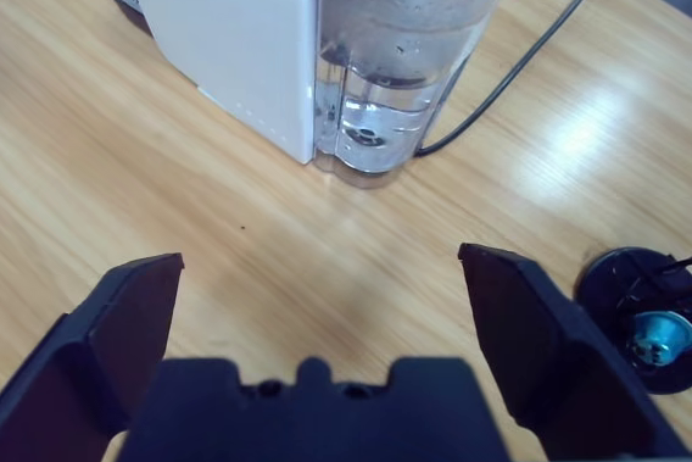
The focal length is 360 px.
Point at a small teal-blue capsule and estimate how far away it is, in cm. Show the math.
Position in the image: (658, 335)
Edge pixels: (659, 311), (659, 367)
Size in pixels = 367 - 311 = 56 px
True size: about 3.6 cm
Depth = focal length * true size / size in pixels = 360 * 3.6 / 56 = 23.1 cm
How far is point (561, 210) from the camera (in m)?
0.296
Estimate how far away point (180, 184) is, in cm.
29.7
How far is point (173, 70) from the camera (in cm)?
33.0
